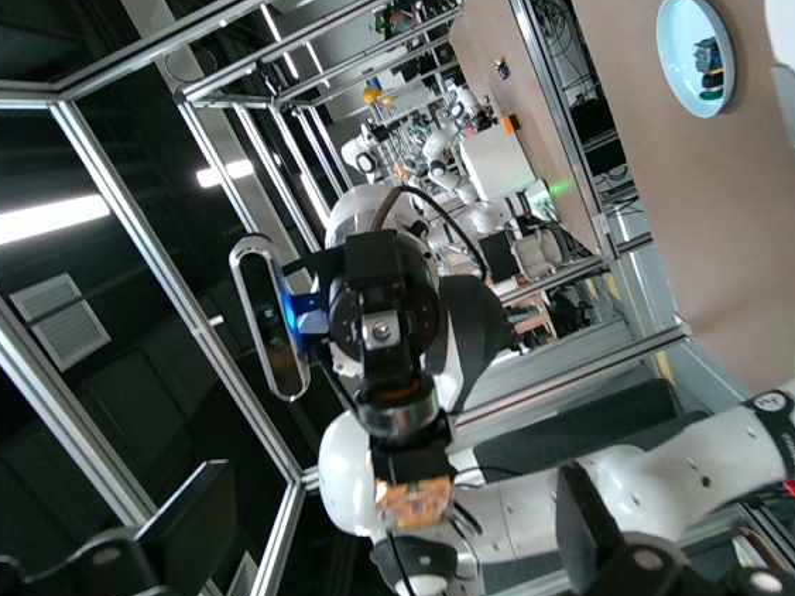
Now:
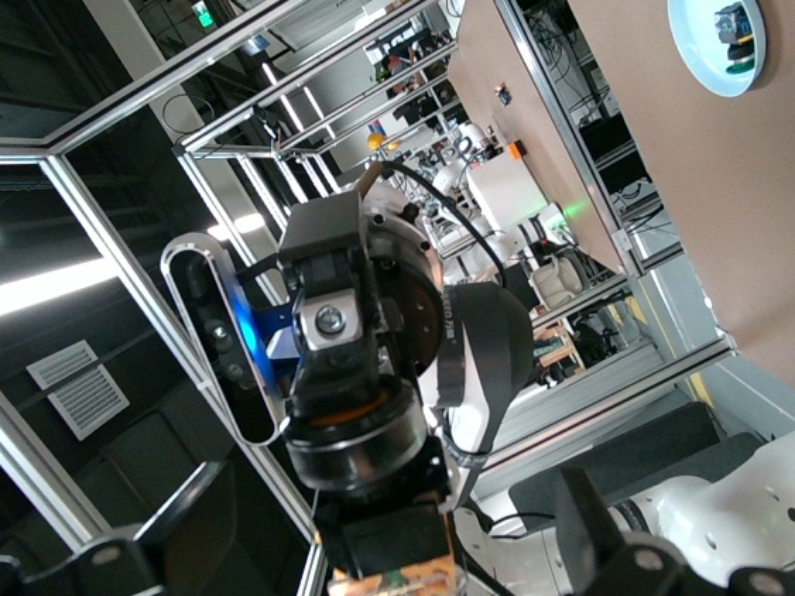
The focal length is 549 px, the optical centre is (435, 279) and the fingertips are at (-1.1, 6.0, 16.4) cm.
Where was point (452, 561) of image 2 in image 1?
[448, 479]
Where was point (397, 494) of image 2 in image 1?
[421, 440]
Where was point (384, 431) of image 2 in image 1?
[417, 405]
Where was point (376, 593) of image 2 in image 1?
[402, 496]
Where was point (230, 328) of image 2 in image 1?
[278, 311]
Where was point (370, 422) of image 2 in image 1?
[409, 399]
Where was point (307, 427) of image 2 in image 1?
[371, 398]
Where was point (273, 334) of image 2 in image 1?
[303, 313]
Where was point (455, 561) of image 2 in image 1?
[449, 479]
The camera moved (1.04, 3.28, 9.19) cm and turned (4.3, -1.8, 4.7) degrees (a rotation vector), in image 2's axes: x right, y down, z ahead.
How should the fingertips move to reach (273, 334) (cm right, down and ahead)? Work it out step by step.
Match in image 1: (303, 313)
Lens distortion: small
With the camera's turn undone = (303, 313) rotated by (-4.3, 1.8, -4.7) degrees = (325, 364)
Parallax in x = 325 - 273 = 52 px
Pixels from centre = 325 - 435 = -110 px
Depth = (focal length · move right - pixels from centre · move ahead) / parallax = (549 · 1.04 - (-110) · 9.19) / 52 = (570.96 - (-1010.9)) / 52 = 1581.86 / 52 = 30.4 cm
Right of the camera = (x - centre x) · depth / focal length = (273 - 435) · 30.4 / 549 = -9.0 cm
Down from the camera = (y - centre y) · depth / focal length = (334 - 279) · 30.4 / 549 = 3.0 cm
From the fingertips = (right, down, depth) - fingertips = (-9.0, 3.0, 30.4) - (-1.1, 6.0, 16.4) = (-7.9, -3.0, 14.0) cm
Would the fingertips close on that exact spot? no
